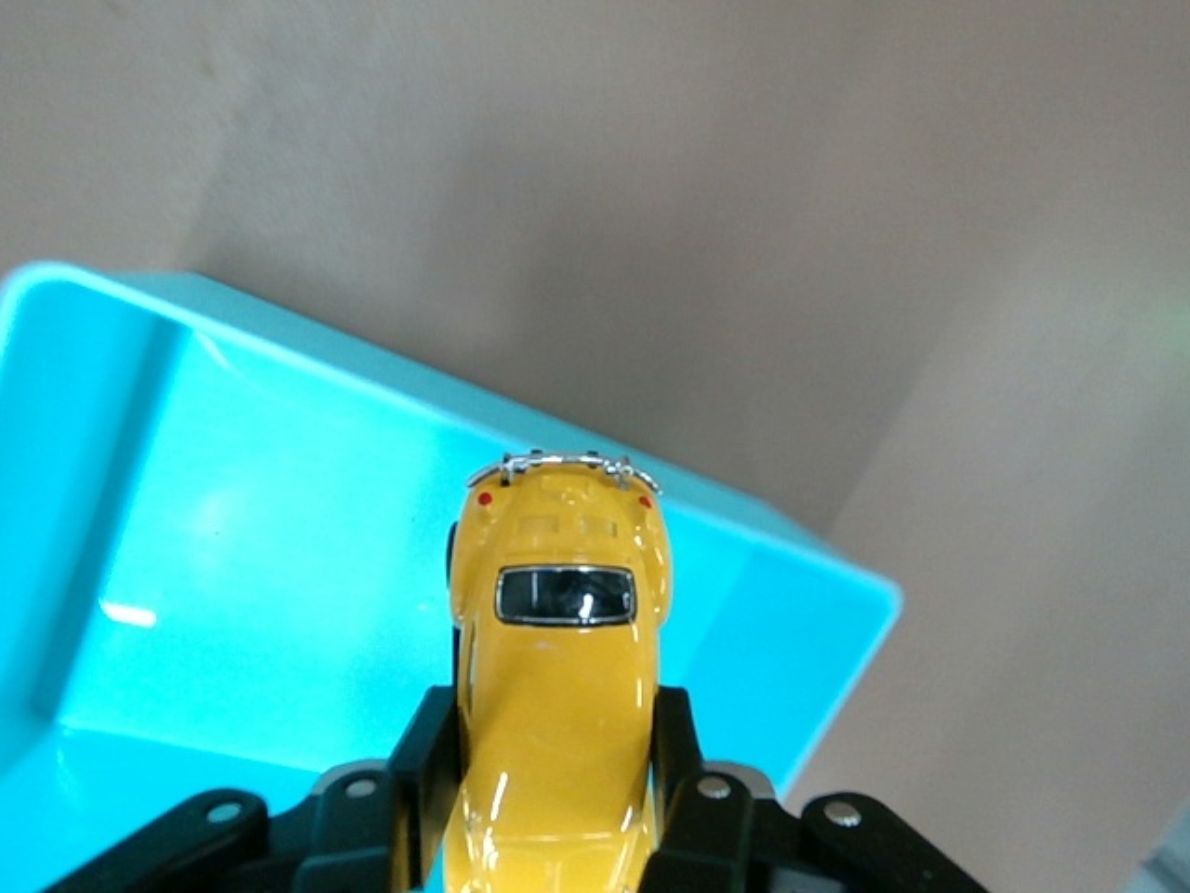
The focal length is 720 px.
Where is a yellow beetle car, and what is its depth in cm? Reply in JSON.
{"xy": [560, 572], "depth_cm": 13.5}
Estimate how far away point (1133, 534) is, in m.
0.45
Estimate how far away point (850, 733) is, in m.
0.45
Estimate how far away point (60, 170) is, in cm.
26.3
